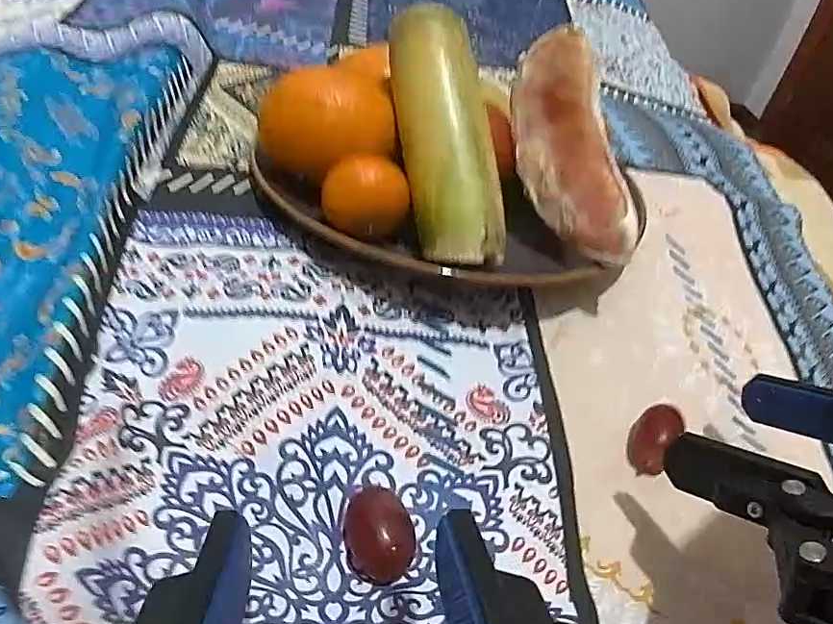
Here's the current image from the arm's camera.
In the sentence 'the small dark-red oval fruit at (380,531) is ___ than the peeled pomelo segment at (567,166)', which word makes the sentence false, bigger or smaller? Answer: Bigger.
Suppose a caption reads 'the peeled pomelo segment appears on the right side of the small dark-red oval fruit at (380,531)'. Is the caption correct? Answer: Yes.
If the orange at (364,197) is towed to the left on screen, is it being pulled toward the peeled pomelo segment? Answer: No.
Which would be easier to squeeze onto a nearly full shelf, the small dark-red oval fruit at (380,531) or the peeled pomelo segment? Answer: The small dark-red oval fruit.
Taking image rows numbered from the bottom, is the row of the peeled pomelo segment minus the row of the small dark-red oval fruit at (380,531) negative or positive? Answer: Positive.
